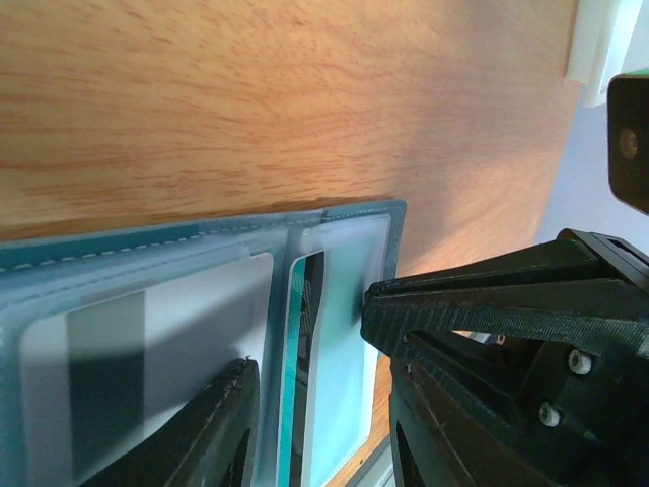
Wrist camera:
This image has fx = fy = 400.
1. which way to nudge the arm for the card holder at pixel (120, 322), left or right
left
